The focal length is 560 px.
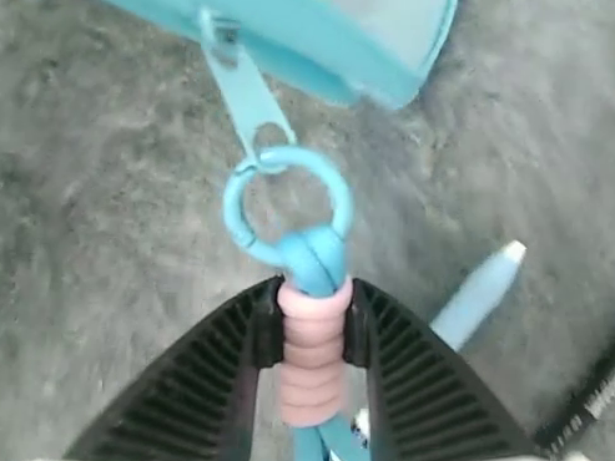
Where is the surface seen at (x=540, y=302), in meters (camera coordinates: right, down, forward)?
(0.074, 0.023, 0.176)

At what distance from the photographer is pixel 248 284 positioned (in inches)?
6.85

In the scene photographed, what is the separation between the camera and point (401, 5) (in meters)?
0.16

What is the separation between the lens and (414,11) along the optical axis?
0.525 feet

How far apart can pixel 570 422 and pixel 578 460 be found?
1.3 cm

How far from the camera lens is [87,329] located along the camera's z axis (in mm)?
176

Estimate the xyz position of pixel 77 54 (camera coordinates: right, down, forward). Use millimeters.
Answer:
(-65, -50, 165)

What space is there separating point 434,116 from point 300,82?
0.04 metres

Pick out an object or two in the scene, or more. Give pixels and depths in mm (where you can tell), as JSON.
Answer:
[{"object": "blue pen", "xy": [478, 284], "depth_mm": 168}, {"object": "round zipper ring", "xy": [286, 202]}]

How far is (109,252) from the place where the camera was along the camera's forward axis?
0.17 meters

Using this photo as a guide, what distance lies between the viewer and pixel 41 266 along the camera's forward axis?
0.570 feet

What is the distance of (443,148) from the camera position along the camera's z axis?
169 millimetres

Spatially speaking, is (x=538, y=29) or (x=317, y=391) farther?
(x=538, y=29)

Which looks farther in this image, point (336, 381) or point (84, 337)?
point (84, 337)

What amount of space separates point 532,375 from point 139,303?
0.12 metres

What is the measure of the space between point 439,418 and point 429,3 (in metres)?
0.12

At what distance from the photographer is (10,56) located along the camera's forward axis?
0.543 feet

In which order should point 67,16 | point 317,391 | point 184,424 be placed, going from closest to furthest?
1. point 184,424
2. point 317,391
3. point 67,16
